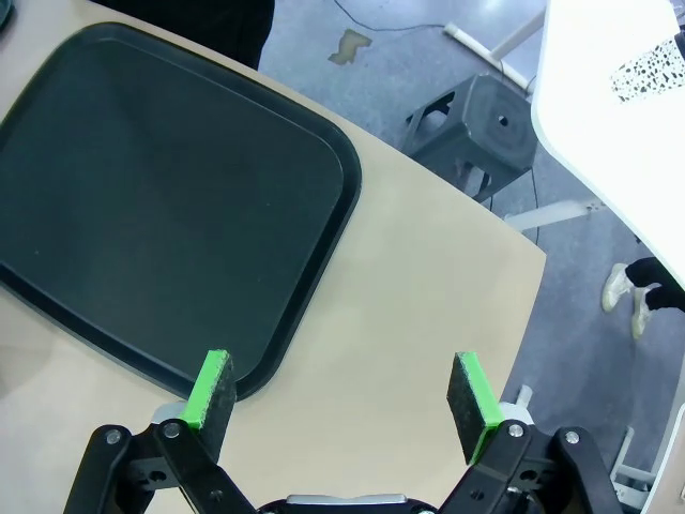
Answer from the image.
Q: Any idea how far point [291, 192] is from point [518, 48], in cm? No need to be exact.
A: 188 cm
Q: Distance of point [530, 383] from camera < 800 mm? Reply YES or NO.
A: NO
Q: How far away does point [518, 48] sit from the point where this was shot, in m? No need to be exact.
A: 1.60 m
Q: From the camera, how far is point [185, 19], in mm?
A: 359 mm
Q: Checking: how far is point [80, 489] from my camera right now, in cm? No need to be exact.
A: 6 cm
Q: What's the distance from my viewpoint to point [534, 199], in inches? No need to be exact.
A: 58 in
